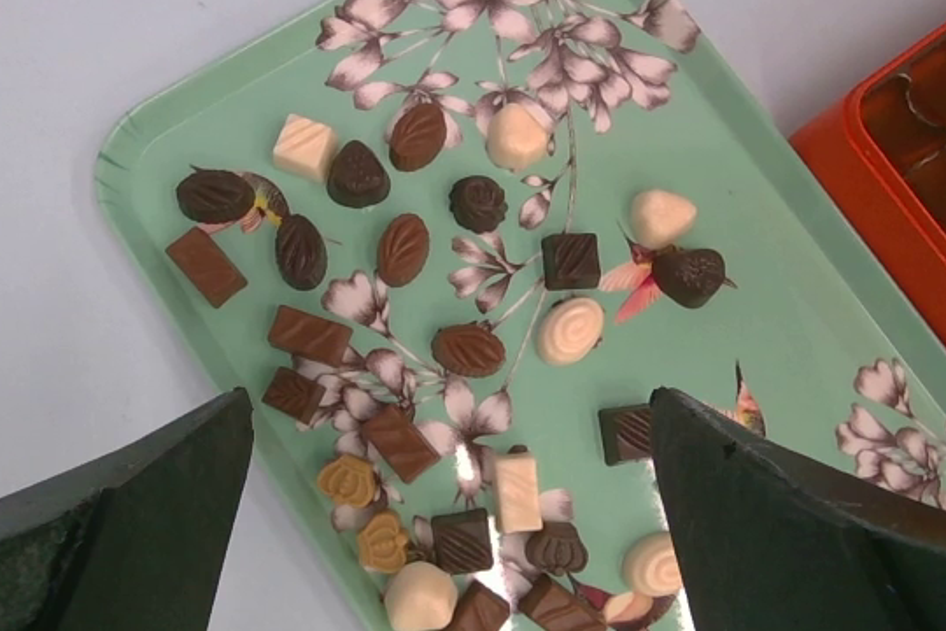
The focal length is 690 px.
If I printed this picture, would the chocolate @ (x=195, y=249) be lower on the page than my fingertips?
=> no
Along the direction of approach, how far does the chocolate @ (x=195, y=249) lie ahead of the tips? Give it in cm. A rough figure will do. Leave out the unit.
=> 15
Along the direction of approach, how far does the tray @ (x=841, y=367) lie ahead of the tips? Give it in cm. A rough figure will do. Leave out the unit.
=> 12
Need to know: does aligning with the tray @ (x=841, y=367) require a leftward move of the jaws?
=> no
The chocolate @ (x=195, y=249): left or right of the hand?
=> left
